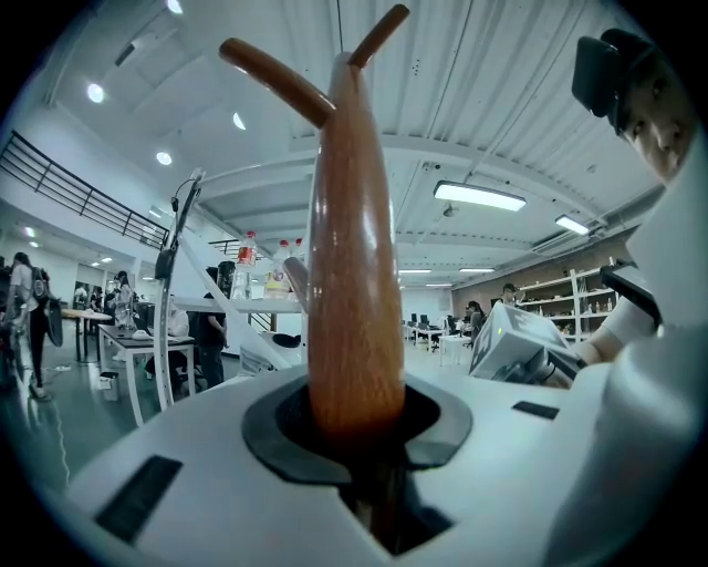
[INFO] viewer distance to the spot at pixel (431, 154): 4 ft
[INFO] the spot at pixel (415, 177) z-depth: 5 ft
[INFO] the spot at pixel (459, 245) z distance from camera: 10 ft
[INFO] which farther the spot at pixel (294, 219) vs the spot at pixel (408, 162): The spot at pixel (408, 162)
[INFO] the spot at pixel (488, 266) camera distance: 15 ft
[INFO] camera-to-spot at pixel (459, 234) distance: 10 ft
